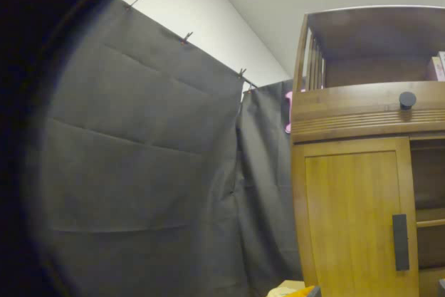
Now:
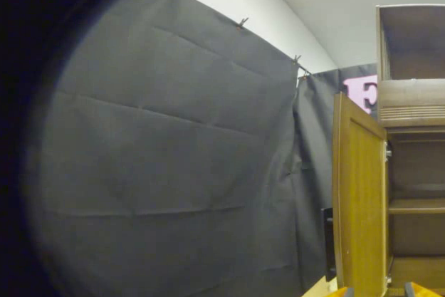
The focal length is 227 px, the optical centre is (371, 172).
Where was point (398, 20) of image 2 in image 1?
[327, 26]
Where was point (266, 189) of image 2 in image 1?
[209, 207]
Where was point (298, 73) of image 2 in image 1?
[243, 87]
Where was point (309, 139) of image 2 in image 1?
[251, 154]
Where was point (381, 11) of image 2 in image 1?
[309, 18]
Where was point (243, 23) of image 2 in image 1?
[187, 37]
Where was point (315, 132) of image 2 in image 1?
[257, 147]
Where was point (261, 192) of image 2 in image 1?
[204, 211]
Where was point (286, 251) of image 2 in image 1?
[235, 270]
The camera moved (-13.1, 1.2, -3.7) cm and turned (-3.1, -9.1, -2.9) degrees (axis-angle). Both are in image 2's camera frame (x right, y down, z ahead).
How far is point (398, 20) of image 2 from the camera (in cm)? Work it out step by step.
In image 1: (327, 26)
Lens distortion: too large to triangulate
Depth ≈ 72.7 cm
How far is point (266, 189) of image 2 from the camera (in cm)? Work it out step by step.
In image 1: (209, 207)
Lens distortion: too large to triangulate
Depth ≈ 112.7 cm
